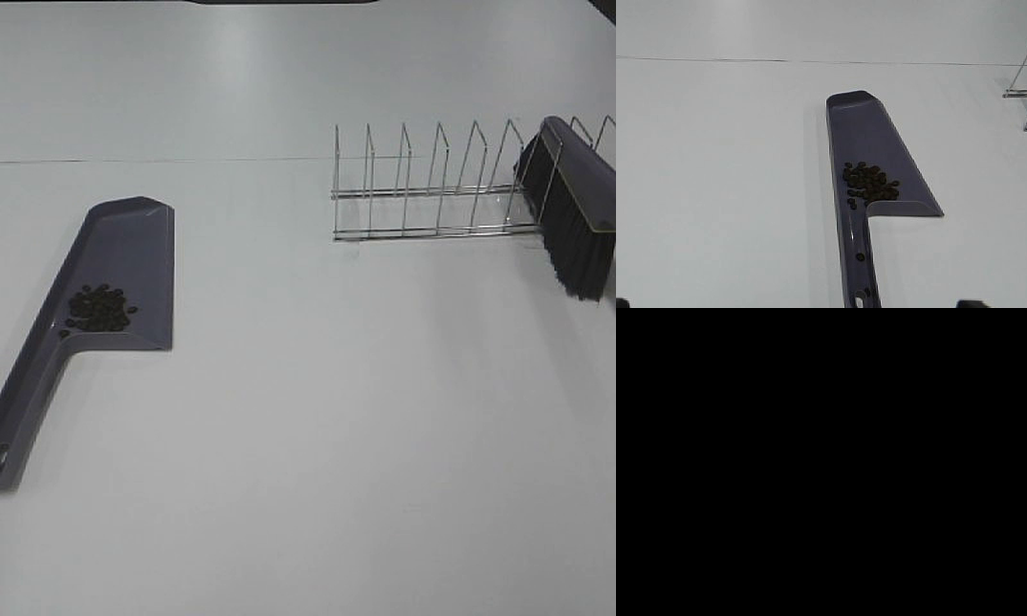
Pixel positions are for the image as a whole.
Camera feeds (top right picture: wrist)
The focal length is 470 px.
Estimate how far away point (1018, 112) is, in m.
0.626
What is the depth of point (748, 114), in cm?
59.2
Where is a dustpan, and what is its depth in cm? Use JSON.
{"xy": [867, 158], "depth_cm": 54.9}
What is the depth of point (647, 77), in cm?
63.2
